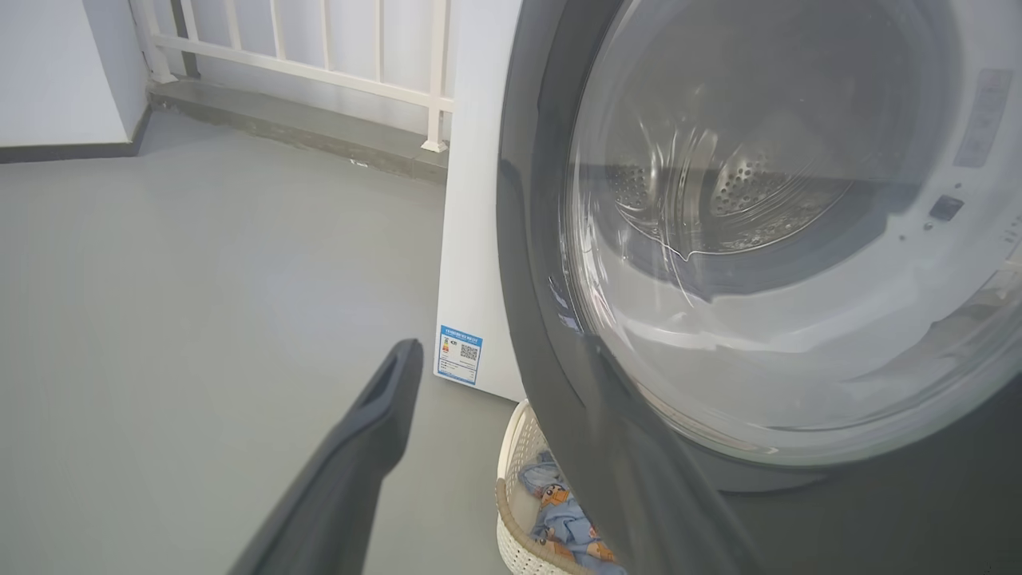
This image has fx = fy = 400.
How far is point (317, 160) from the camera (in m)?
1.238
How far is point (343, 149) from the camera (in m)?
1.217
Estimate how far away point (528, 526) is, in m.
0.499
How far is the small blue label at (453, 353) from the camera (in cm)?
62.9
